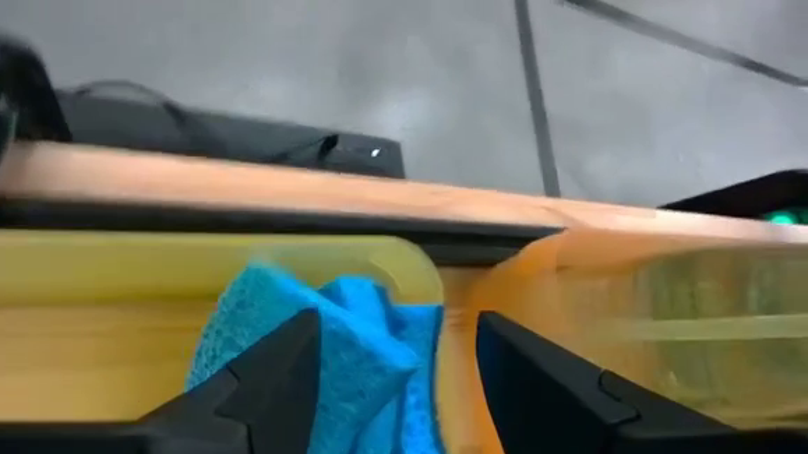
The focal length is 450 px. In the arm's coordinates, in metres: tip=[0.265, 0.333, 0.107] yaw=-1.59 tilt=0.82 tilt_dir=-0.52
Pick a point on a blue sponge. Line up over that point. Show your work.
Blue sponge: pixel (337, 369)
Where the gripper would land: (403, 334)
Error right in the image ≈ -0.014 m
Error up in the image ≈ -0.008 m
Image right, in the arm's axes = (cos(yaw), sin(yaw)) = (cos(-1.59), sin(-1.59)) = (-0.019, -1.000)
Image up, in the arm's axes = (-sin(yaw), cos(yaw)) = (1.000, -0.019)
Move = error right * image right + error up * image up = -0.014 * (-0.019, -1.000) + (-0.008) * (1.000, -0.019) = (-0.008, 0.014) m
New position = tip + move = (0.265, 0.333) + (-0.008, 0.014) = (0.257, 0.347) m
Distance to move = sqrt((-0.008)^2 + 0.014^2) = 0.016 m
Already lined up (within 0.02 m)? 0.016 < 0.02, so yes
